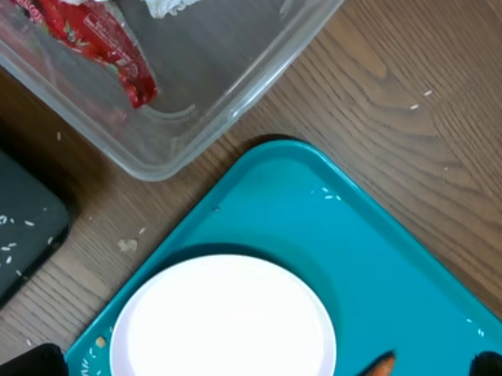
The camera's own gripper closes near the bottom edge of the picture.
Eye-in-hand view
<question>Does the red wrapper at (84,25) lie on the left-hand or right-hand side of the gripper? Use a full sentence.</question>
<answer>In this image, the red wrapper at (84,25) sits on the gripper's left.</answer>
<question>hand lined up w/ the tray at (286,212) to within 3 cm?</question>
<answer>no</answer>
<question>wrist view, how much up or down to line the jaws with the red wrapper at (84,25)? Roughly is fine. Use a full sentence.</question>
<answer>The up/down offset of the red wrapper at (84,25) from the tool axis, in the gripper's own frame, is 7 cm up.</answer>
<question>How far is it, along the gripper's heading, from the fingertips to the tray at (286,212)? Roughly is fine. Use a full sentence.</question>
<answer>For the fingertips to be even with the tray at (286,212), the arm must advance 24 cm.</answer>
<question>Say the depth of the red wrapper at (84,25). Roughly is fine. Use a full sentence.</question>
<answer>The estimated depth of the red wrapper at (84,25) from the camera is 26 cm.</answer>
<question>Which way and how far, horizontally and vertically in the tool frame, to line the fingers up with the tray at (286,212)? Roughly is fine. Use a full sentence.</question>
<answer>It's 1 cm right and 7 cm down in the gripper's frame.</answer>
